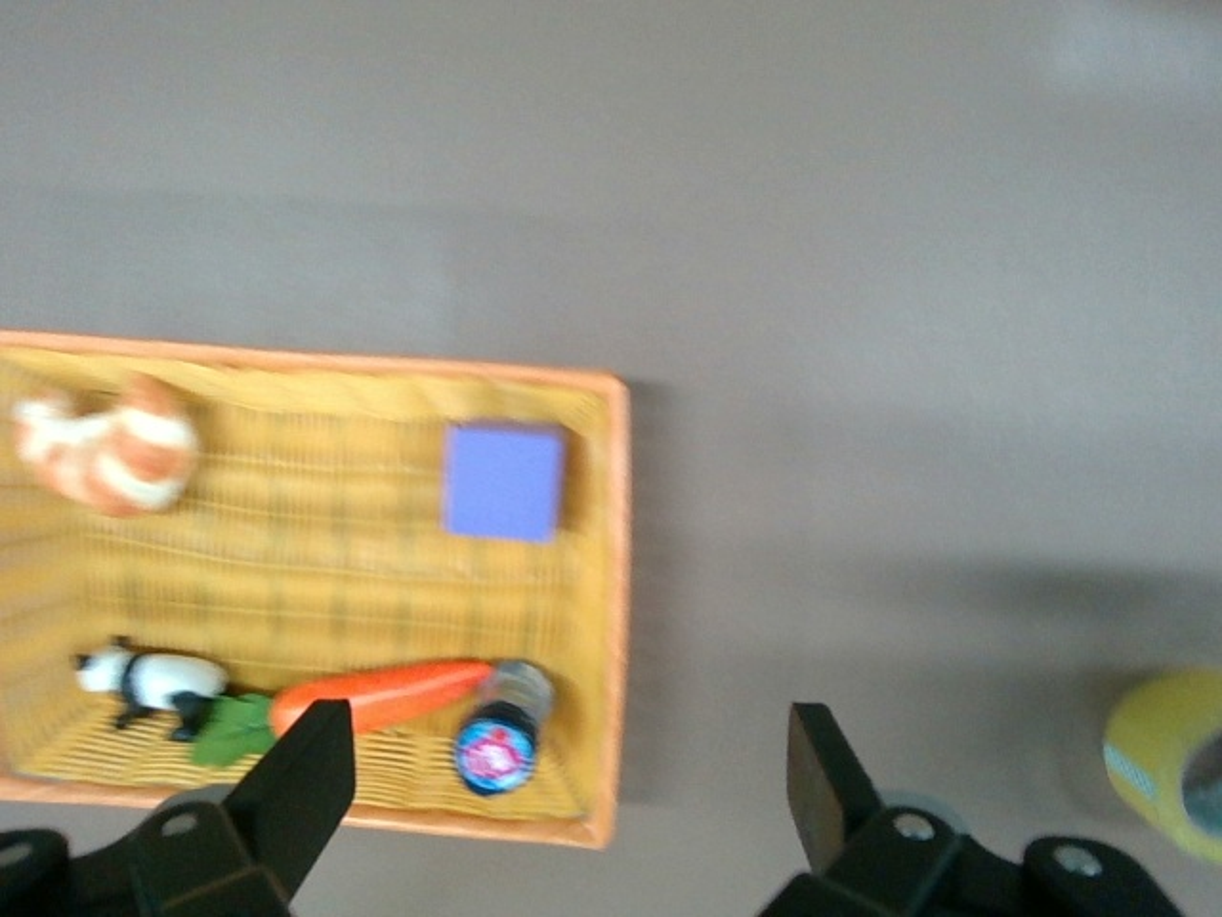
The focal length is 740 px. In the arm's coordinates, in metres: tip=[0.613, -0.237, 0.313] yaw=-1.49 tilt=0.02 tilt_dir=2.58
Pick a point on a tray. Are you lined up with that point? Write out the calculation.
Tray: at (608, 614)
Spot straight below the gripper: (605, 528)
Error right in the image ~ 0.001 m
Error up in the image ~ -0.050 m
Image right, in the arm's axes = (cos(yaw), sin(yaw)) = (cos(-1.49), sin(-1.49)) = (0.081, -0.997)
Image up, in the arm's axes = (-sin(yaw), cos(yaw)) = (0.997, 0.081)
Move = error right * image right + error up * image up = 0.001 * (0.081, -0.997) + (-0.050) * (0.997, 0.081) = (-0.050, -0.005) m
Target = tip + move = (0.613, -0.237) + (-0.050, -0.005) = (0.563, -0.242) m
Distance to move = sqrt((-0.050)**2 + (-0.005)**2) = 0.050 m
Lined up (within 0.02 m)? 0.050 >= 0.02, so no
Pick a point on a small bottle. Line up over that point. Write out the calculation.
Small bottle: at (497, 736)
Spot straight below the gripper: (605, 528)
Error right in the image ~ -0.061 m
Error up in the image ~ -0.112 m
Image right, in the arm's axes = (cos(yaw), sin(yaw)) = (cos(-1.49), sin(-1.49)) = (0.081, -0.997)
Image up, in the arm's axes = (-sin(yaw), cos(yaw)) = (0.997, 0.081)
Move = error right * image right + error up * image up = -0.061 * (0.081, -0.997) + (-0.112) * (0.997, 0.081) = (-0.117, 0.052) m
Target = tip + move = (0.613, -0.237) + (-0.117, 0.052) = (0.496, -0.185) m
Distance to move = sqrt((-0.117)**2 + 0.052**2) = 0.128 m
Lined up before moving (within 0.02 m)? 0.128 >= 0.02, so no
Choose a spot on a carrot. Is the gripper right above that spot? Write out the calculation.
Carrot: at (375, 692)
Spot straight below the gripper: (605, 528)
Error right in the image ~ -0.151 m
Error up in the image ~ -0.112 m
Image right, in the arm's axes = (cos(yaw), sin(yaw)) = (cos(-1.49), sin(-1.49)) = (0.081, -0.997)
Image up, in the arm's axes = (-sin(yaw), cos(yaw)) = (0.997, 0.081)
Move = error right * image right + error up * image up = -0.151 * (0.081, -0.997) + (-0.112) * (0.997, 0.081) = (-0.124, 0.141) m
Target = tip + move = (0.613, -0.237) + (-0.124, 0.141) = (0.489, -0.096) m
Distance to move = sqrt((-0.124)**2 + 0.141**2) = 0.188 m
Lined up (within 0.02 m)? 0.188 >= 0.02, so no
